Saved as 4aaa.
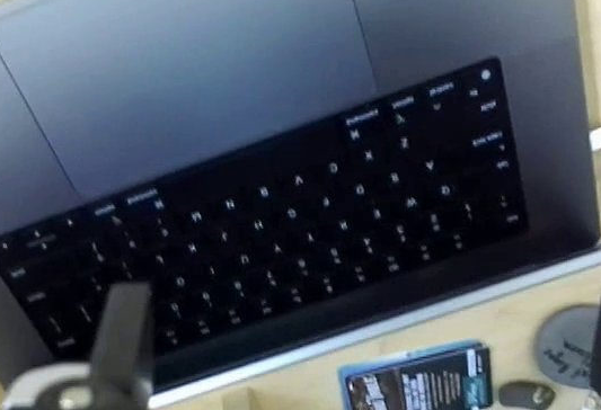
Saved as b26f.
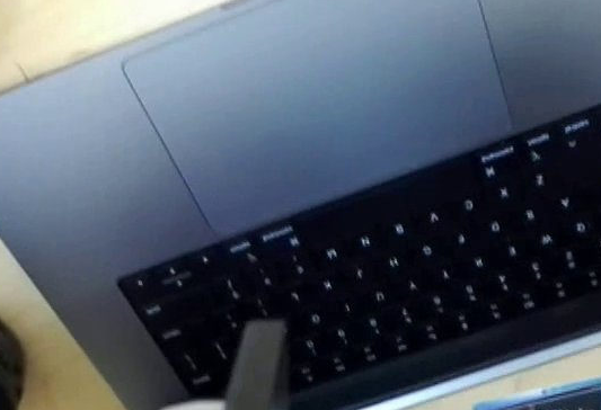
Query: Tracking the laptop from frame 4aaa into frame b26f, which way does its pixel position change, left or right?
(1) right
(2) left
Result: 1
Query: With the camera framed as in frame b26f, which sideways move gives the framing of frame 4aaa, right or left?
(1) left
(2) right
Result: 2
